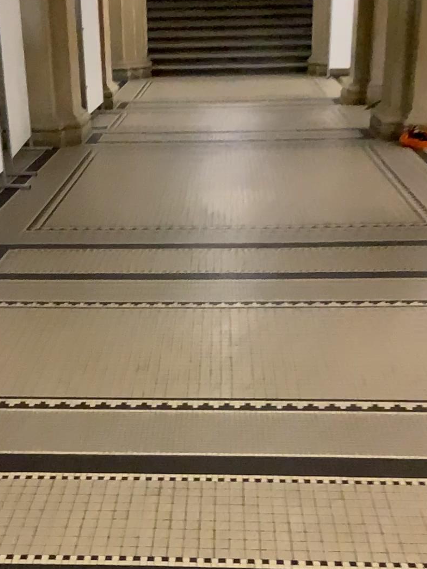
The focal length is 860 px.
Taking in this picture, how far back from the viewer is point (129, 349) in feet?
12.7

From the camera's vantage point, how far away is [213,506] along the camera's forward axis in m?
2.65

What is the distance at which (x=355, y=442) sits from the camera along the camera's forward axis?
3.03 m

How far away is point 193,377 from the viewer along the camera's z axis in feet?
11.7

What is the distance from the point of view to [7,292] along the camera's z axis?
15.1 ft

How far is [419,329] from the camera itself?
4.05 metres

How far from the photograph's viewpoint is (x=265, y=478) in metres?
2.80

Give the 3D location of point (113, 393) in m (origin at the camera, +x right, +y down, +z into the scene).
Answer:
(-0.40, 0.44, 3.43)

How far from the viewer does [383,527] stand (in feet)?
8.32

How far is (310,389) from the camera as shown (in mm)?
3440

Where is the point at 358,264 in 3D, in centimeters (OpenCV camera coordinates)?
(83, -11, 497)
